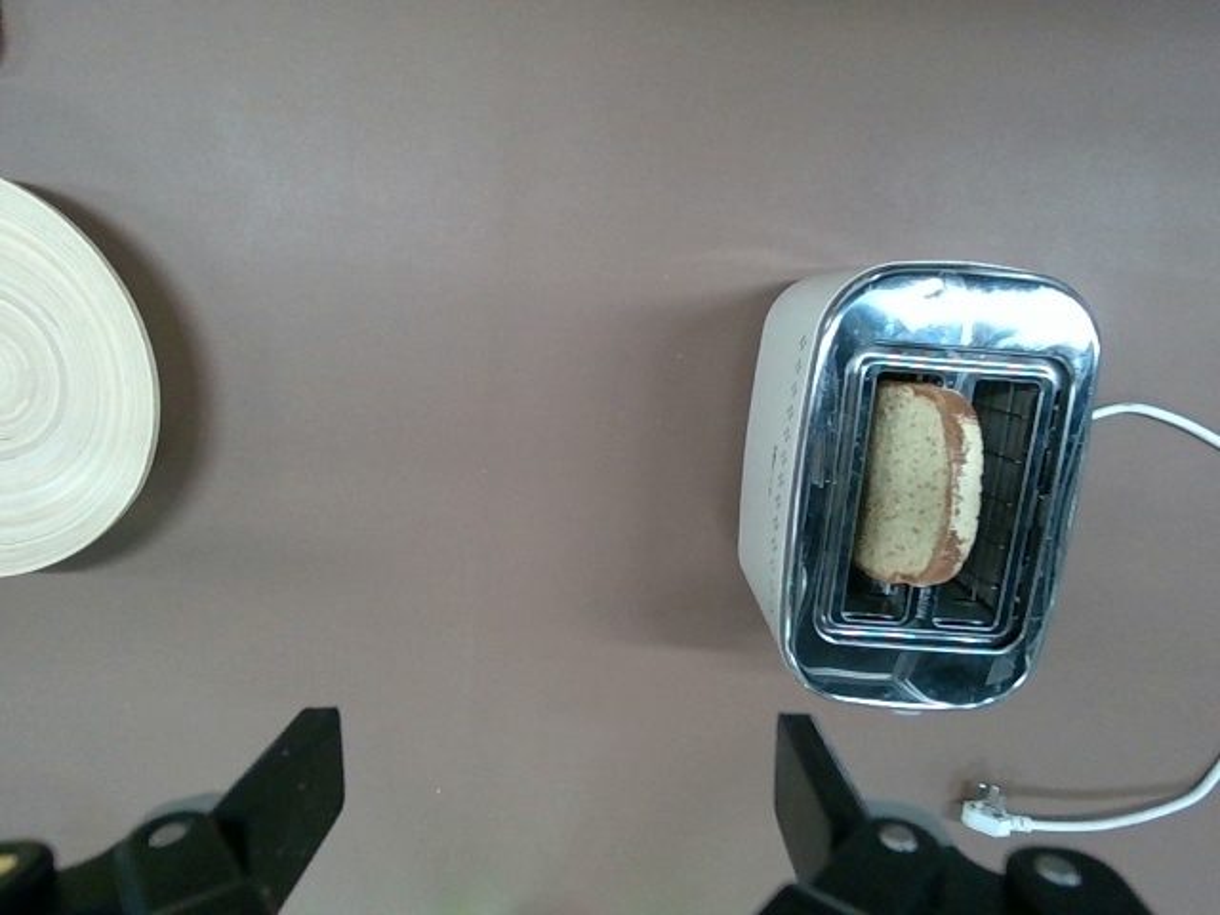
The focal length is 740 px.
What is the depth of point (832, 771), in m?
0.124
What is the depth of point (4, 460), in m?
0.562
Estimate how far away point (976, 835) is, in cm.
64.0
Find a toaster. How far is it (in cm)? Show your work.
Position in the image: (1001, 334)
Edge pixels: (877, 703), (943, 264)
Apparent span = sqrt((943 - 877)**2 + (703 - 264)**2) = 444 px
Actual span ~ 24.3 cm
Depth = focal length * actual span / apparent span = 740 * 24.3 / 444 = 40.5 cm
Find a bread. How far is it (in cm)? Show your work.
Position in the image: (917, 525)
Edge pixels: (910, 583), (935, 386)
Apparent span = sqrt((935 - 910)**2 + (583 - 386)**2) = 199 px
Actual span ~ 10.0 cm
Depth = focal length * actual span / apparent span = 740 * 10.0 / 199 = 37.2 cm
